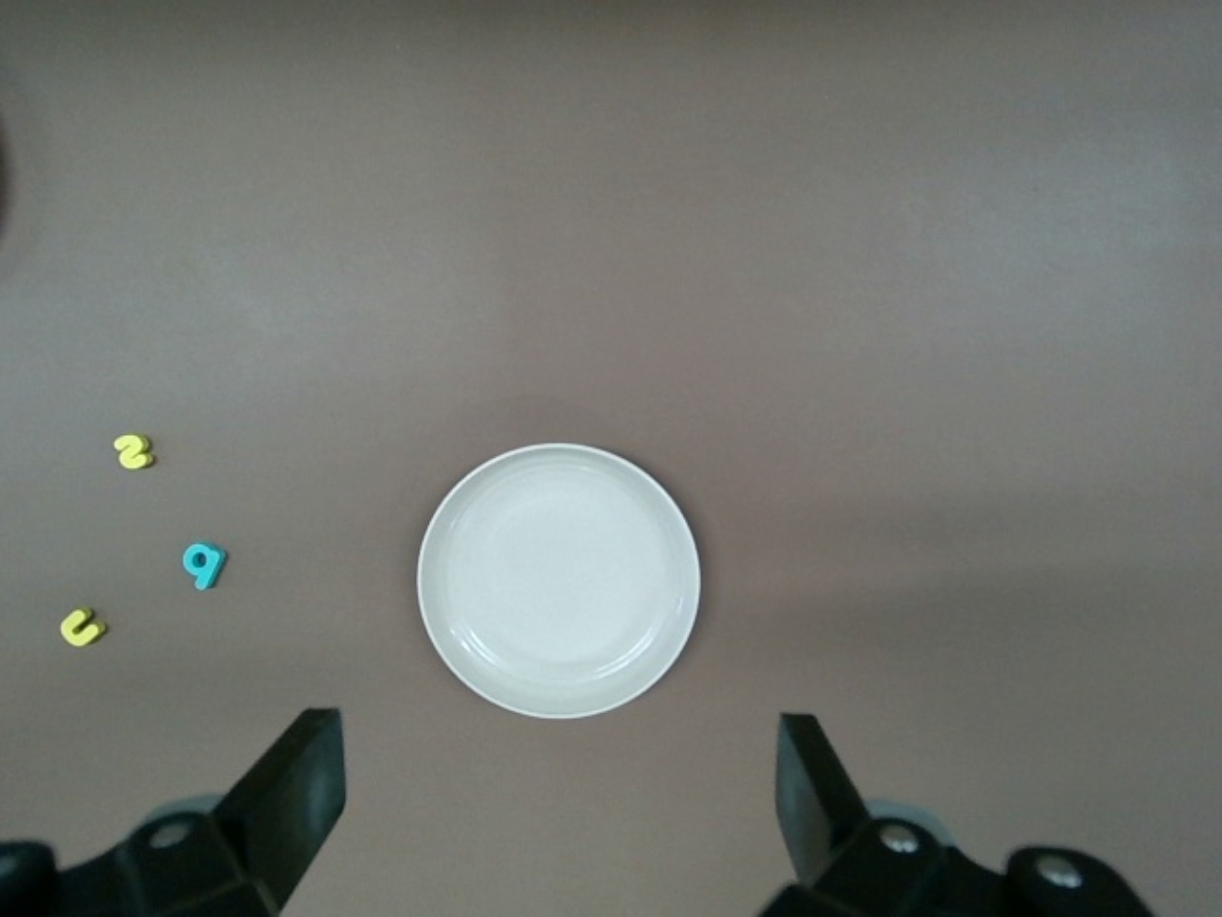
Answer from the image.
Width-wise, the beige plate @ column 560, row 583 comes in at 20 cm.
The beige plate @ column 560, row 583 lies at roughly 54 cm from the camera.
